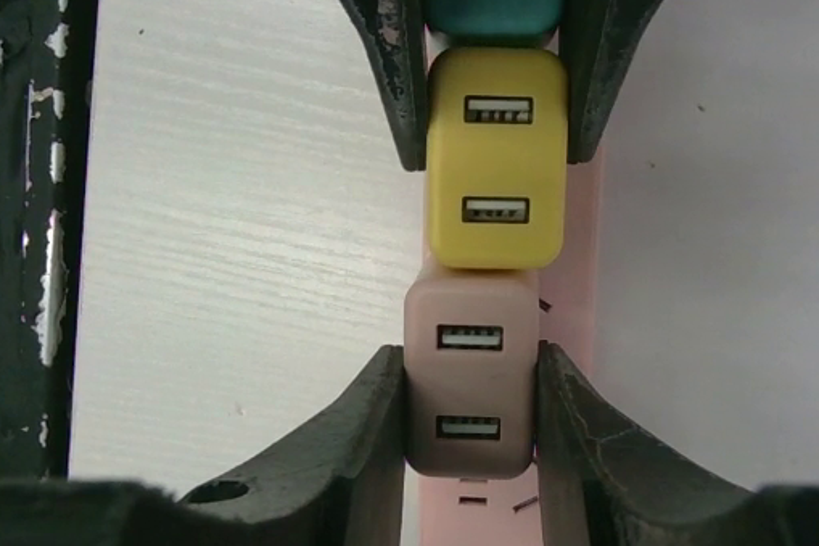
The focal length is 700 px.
width of the yellow plug seen at (497, 86): 0.025 m
longest extent of the yellow plug seen at (497, 86): 0.039 m
est. distance the yellow plug seen at (497, 86) to the pink power strip seen at (478, 537): 0.122 m
lens-to-pink power strip seen at (478, 537) distance: 0.187 m
